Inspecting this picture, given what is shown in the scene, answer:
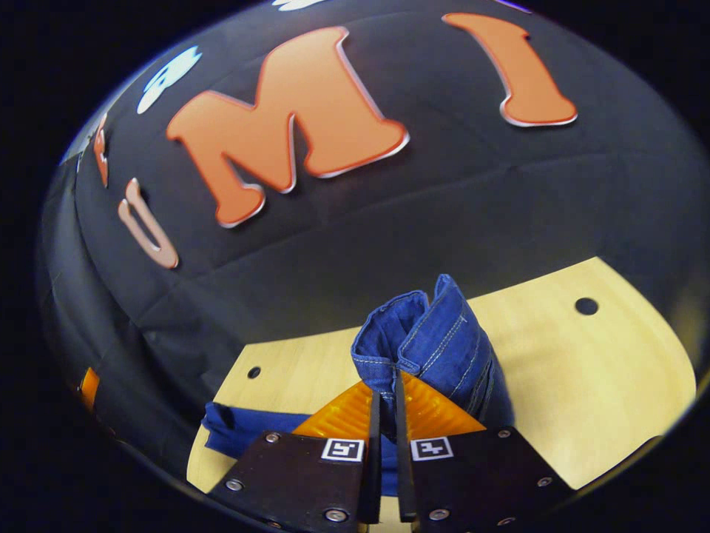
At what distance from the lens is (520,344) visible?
0.330 m

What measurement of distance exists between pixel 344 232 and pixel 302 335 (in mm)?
393

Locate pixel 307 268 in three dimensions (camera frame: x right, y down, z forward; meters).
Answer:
(-0.096, 0.004, 0.464)

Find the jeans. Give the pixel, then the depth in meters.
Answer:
(424, 344), 0.136 meters

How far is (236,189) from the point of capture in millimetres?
361

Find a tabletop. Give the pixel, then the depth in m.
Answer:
[254, 372], 0.598 m

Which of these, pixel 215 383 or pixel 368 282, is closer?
pixel 368 282

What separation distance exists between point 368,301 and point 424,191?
294mm

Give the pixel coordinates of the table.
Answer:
(572,370)

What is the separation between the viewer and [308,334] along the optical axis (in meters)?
0.629

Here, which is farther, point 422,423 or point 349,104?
point 349,104

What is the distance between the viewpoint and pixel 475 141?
270 millimetres

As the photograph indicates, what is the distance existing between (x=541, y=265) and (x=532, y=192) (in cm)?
21.0

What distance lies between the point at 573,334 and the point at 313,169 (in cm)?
55.9

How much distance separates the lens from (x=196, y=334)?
2.398 ft

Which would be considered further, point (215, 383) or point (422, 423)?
point (215, 383)

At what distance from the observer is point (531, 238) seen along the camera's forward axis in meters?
0.365

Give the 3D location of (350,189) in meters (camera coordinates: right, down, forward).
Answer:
(-0.010, -0.137, 0.350)

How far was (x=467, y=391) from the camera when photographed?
0.127 m

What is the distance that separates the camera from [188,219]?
16.05 inches
